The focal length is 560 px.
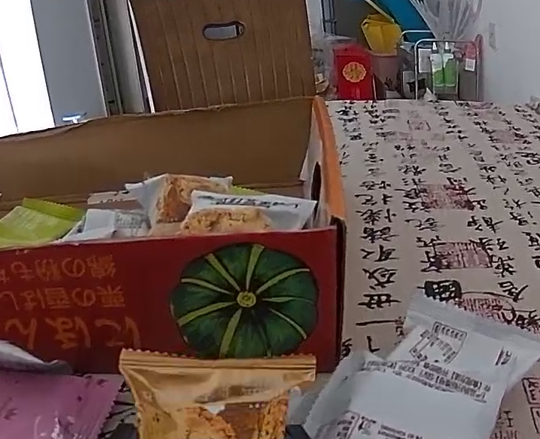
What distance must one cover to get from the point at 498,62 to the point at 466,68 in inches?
8.55

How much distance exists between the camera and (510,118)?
61.7 cm

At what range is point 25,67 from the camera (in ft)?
8.678

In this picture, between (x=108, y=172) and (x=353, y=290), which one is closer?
(x=353, y=290)

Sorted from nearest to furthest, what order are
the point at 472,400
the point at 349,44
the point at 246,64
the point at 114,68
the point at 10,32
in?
the point at 472,400, the point at 246,64, the point at 349,44, the point at 10,32, the point at 114,68

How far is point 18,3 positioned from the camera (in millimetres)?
2505

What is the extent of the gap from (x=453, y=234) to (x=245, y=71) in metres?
0.959

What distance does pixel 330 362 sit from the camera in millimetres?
229

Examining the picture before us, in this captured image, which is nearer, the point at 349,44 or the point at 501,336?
the point at 501,336

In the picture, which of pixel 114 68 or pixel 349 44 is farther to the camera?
pixel 114 68

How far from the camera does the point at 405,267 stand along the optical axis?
0.311m

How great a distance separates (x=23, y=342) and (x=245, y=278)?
0.356 feet

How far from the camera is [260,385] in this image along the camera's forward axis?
0.452ft

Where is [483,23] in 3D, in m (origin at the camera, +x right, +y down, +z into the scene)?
(0.775, -0.726, 1.850)

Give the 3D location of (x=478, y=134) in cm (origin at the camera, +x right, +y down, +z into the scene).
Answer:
(21.7, -9.3, 55.5)

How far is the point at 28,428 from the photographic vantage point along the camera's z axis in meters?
0.183

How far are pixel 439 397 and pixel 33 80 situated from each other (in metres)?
2.912

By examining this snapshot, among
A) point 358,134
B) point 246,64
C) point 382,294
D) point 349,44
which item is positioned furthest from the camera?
point 349,44

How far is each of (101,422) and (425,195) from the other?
290mm

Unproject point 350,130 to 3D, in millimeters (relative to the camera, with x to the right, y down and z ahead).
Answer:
(84, -94, 579)

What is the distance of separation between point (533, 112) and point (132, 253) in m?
0.605

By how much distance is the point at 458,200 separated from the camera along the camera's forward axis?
15.65 inches

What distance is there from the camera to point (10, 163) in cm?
43.3
